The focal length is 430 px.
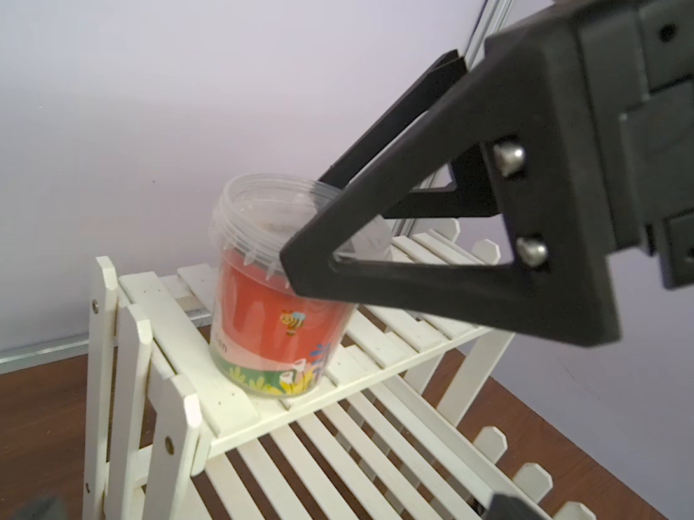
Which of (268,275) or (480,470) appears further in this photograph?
(480,470)

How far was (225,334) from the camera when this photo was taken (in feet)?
0.52

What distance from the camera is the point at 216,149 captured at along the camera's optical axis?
53.8 centimetres

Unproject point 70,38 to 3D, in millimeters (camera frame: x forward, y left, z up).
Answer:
(365, 262, 197)

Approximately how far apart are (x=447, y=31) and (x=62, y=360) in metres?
0.71

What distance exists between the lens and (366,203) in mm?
118

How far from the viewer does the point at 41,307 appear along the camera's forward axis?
18.90 inches

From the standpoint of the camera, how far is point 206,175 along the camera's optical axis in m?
0.55

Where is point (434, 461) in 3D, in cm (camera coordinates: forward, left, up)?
(39.6, -7.1, -16.6)

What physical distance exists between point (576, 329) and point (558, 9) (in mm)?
65

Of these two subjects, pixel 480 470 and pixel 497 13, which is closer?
pixel 480 470

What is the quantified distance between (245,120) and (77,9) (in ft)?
0.74

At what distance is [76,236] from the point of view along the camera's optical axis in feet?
1.53

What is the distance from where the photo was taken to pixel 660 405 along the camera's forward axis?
2.199 ft

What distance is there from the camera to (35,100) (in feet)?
1.21

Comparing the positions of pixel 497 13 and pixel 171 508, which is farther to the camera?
pixel 497 13

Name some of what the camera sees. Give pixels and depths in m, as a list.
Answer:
- seed container [275,306]: 0.147 m

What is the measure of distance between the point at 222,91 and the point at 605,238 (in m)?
0.49
